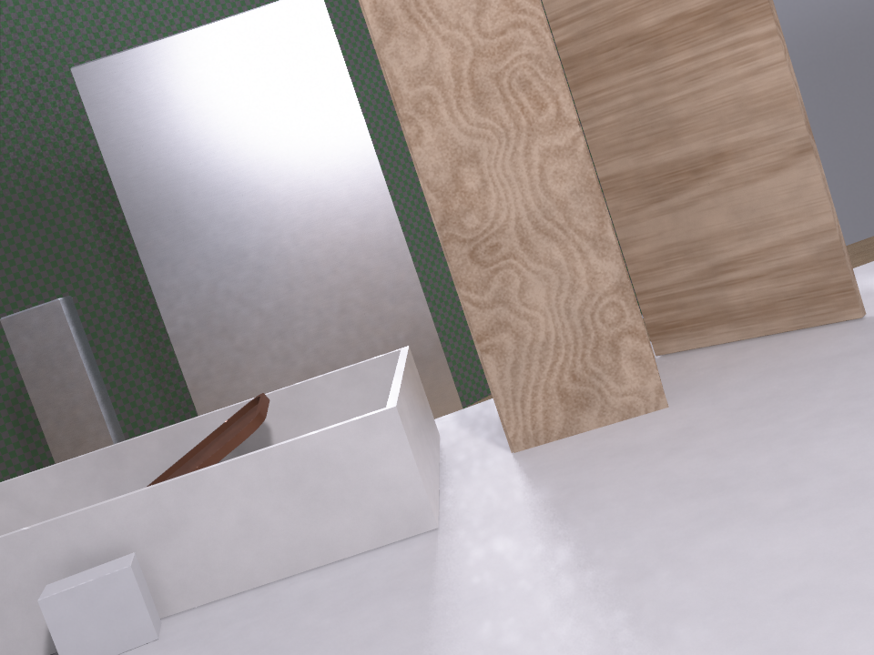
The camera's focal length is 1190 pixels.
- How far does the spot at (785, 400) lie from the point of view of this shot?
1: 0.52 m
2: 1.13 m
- 2
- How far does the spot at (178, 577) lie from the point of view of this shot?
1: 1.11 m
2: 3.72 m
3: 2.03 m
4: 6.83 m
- 1
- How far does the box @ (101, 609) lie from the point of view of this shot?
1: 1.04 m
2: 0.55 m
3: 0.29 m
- 1
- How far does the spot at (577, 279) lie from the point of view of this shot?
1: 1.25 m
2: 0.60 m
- 1
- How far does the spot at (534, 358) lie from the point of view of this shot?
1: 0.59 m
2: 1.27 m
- 2
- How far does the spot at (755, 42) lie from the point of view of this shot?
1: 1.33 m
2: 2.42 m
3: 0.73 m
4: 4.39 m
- 1
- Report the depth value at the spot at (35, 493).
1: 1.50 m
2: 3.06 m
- 1
